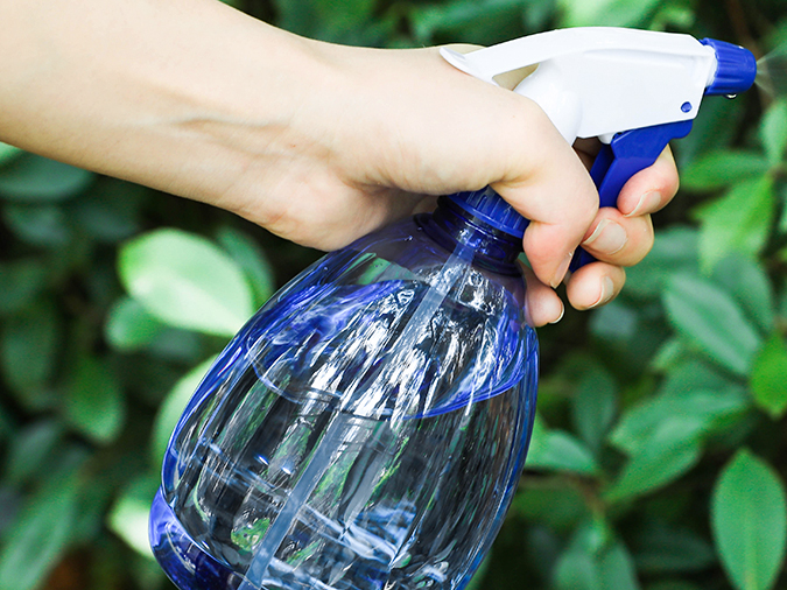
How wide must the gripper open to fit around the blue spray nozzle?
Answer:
1.8 centimeters
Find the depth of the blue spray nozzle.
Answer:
38.2 centimeters
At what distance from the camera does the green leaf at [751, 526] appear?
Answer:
48.7 centimeters
